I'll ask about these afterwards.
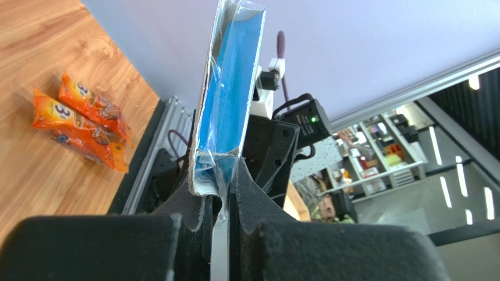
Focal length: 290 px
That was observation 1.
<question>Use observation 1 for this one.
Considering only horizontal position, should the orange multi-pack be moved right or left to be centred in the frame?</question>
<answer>right</answer>
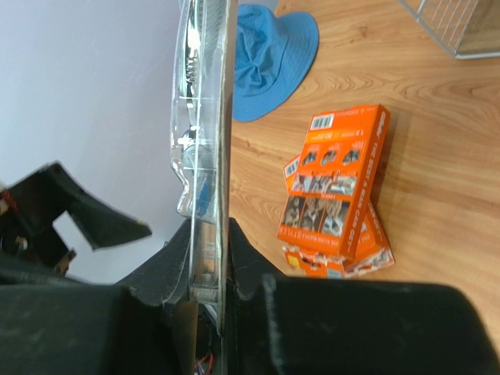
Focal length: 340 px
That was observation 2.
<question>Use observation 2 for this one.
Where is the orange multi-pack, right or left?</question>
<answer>right</answer>
